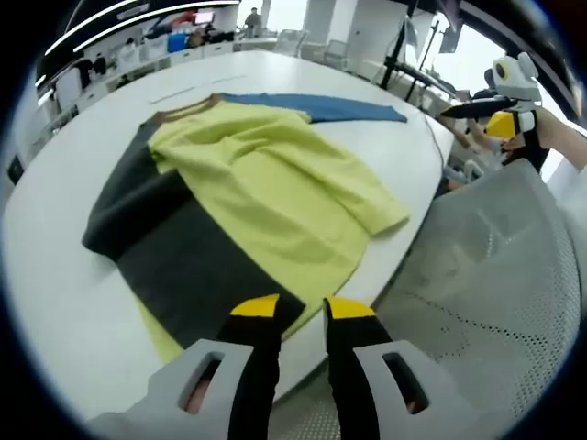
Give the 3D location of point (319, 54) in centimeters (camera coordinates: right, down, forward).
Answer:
(32.0, -286.0, 259.0)

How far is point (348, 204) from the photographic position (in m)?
0.188

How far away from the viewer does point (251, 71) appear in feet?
1.607

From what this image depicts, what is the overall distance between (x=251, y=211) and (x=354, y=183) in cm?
11.6

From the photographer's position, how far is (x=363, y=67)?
351.7cm

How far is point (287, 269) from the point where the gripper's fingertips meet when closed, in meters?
0.025

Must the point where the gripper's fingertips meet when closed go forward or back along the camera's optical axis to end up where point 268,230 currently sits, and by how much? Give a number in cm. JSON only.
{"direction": "forward", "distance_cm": 3.9}

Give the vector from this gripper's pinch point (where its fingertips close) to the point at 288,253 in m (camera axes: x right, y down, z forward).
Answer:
(-0.008, -0.020, 0.030)

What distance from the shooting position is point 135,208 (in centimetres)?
12.5

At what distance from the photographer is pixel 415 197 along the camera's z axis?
0.743 feet

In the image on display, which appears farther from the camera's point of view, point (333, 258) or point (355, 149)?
point (355, 149)

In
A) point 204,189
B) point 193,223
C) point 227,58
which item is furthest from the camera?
point 227,58

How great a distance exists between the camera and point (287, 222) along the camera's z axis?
0.166 meters

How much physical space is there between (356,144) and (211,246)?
24.3 centimetres

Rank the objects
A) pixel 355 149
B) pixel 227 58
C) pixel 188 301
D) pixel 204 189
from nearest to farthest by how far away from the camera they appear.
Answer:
1. pixel 188 301
2. pixel 204 189
3. pixel 355 149
4. pixel 227 58

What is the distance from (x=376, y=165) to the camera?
0.826ft

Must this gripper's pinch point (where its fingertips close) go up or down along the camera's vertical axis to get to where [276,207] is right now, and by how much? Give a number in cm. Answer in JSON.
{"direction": "up", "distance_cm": 5.7}

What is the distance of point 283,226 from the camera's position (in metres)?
0.165

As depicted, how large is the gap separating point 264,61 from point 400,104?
563mm

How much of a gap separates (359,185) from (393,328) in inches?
6.25

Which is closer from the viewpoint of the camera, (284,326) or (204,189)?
(284,326)

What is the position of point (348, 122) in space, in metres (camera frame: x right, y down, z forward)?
(0.085, -0.169, 0.321)

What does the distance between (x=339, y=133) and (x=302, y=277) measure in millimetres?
237

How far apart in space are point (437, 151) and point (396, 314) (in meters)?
0.369

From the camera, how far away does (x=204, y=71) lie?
48.7 cm

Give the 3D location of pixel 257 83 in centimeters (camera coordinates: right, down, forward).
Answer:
(-11.2, -33.0, 40.1)

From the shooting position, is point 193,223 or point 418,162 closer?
point 193,223
